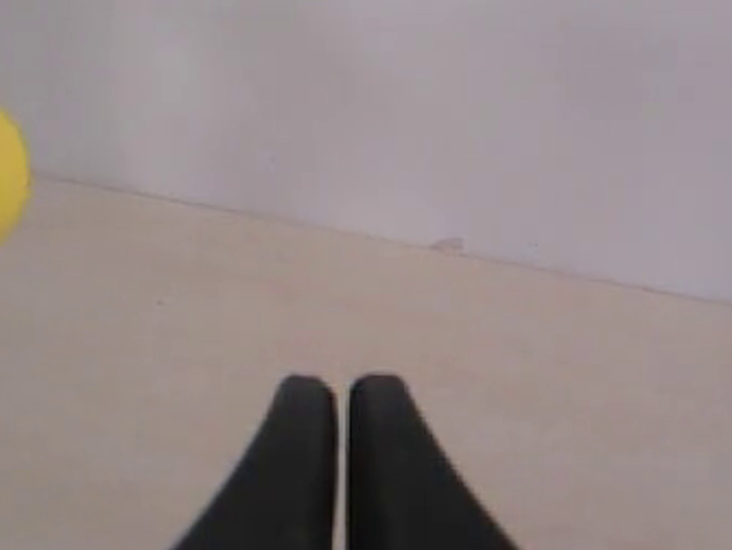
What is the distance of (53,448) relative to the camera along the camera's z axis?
20.42 inches

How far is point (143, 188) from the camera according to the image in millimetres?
810

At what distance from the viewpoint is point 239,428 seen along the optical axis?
0.536 meters

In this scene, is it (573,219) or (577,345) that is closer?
(577,345)

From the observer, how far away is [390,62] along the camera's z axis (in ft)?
2.231

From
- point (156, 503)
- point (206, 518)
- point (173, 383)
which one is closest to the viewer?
point (206, 518)

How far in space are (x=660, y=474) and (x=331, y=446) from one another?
441mm

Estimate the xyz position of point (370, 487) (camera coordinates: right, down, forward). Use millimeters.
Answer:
(0, 18, 94)

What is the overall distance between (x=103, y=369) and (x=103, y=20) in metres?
0.289

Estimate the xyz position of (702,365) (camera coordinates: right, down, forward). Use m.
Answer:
(0.185, 0.049, 0.605)

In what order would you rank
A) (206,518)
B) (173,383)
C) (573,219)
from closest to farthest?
(206,518) → (173,383) → (573,219)

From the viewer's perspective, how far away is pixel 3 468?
1.652 feet

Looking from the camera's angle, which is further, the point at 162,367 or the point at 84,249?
the point at 84,249

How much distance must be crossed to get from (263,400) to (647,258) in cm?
26.6

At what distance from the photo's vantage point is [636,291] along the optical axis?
0.689 meters

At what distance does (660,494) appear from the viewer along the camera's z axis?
498 mm

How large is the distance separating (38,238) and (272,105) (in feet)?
0.603

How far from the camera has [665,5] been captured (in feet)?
1.957

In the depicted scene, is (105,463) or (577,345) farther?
(577,345)

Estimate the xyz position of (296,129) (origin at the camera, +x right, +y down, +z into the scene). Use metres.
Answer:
(-0.048, -0.100, 0.733)

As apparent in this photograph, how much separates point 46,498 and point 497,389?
23.0 centimetres

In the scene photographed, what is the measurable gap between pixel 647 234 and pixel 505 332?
0.115 metres

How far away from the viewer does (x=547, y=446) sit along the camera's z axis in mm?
529
